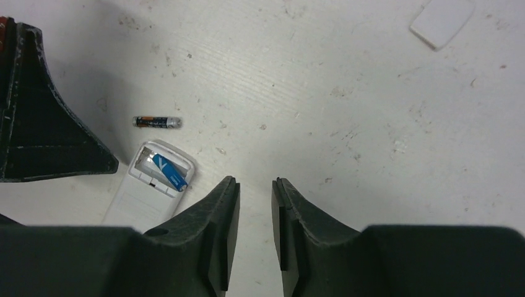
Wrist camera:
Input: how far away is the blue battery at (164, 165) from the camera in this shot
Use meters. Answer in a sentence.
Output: The blue battery at (164, 165) is at a depth of 0.237m.
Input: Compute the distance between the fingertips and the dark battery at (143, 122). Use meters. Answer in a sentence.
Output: Right now, the dark battery at (143, 122) is 0.146m from the gripper tips.
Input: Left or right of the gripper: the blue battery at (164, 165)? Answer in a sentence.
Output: The blue battery at (164, 165) lies to the gripper's left.
